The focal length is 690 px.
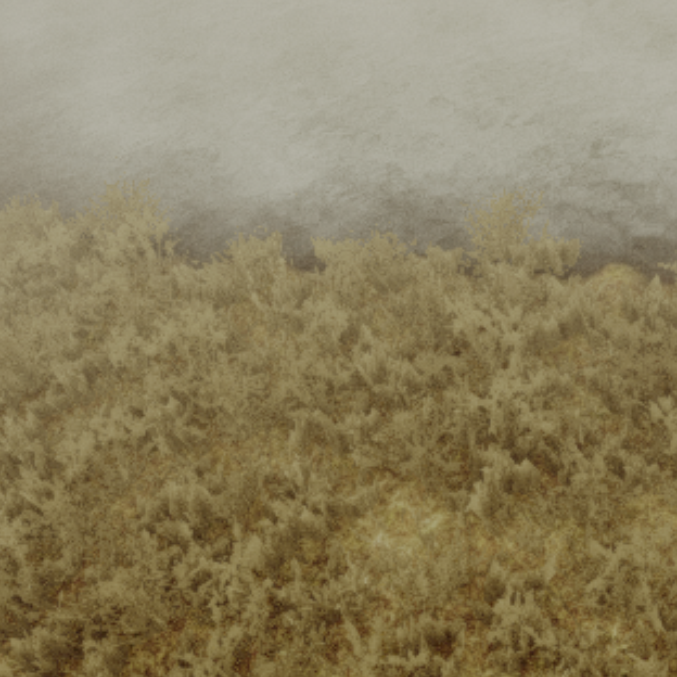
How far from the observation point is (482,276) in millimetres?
6195

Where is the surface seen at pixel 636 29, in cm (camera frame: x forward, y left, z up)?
(959, -443, 459)

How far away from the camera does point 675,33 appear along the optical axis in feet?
30.4

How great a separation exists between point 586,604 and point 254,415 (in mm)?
2607

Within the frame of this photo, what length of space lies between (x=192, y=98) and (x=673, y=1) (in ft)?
25.2

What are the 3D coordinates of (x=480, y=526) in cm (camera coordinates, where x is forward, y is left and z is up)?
(453, -92, -117)

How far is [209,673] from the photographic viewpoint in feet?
12.9

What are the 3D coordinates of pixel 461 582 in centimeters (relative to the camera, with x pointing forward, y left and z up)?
(419, -73, -140)

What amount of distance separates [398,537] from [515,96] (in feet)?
21.1

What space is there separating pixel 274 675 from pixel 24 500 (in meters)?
2.40

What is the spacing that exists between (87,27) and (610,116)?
11297 millimetres

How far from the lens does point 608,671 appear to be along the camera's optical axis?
12.2ft

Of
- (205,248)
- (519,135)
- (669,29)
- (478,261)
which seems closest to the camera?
(478,261)

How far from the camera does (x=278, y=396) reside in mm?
5197

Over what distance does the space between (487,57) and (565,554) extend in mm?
7864

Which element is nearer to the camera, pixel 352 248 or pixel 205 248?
pixel 352 248

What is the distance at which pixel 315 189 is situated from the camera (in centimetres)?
794

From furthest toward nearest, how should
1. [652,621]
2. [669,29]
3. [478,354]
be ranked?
1. [669,29]
2. [478,354]
3. [652,621]

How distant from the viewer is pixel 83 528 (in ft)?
16.2

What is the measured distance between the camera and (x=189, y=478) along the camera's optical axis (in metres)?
4.70

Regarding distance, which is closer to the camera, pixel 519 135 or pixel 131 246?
pixel 131 246

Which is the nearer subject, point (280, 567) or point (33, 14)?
point (280, 567)

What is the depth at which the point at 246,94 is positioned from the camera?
1041 cm
